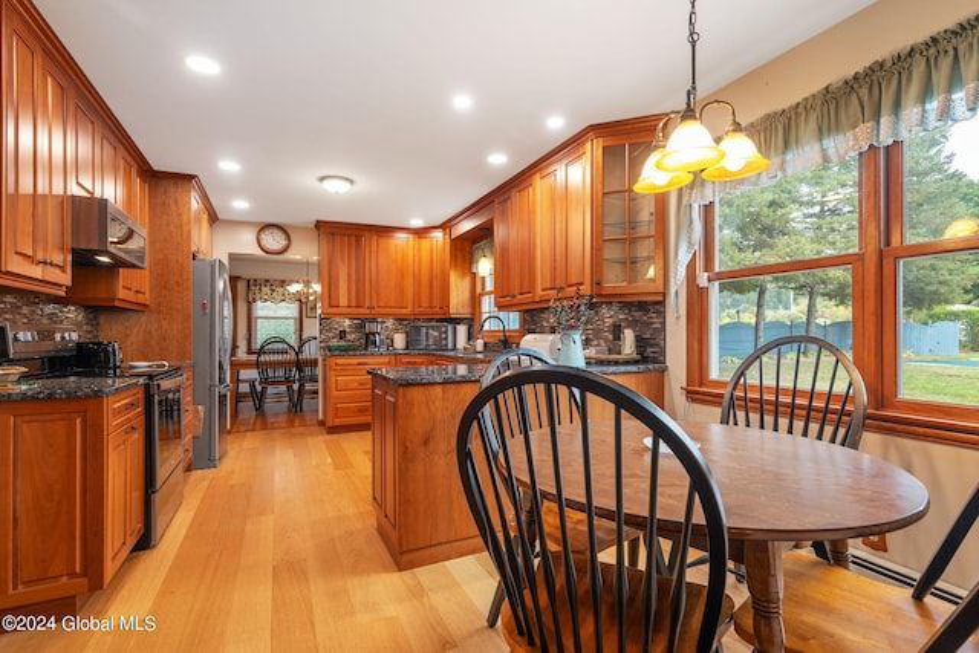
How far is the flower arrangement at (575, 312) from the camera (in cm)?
288.2
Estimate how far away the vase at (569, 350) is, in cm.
244.9
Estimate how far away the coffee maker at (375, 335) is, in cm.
559.4
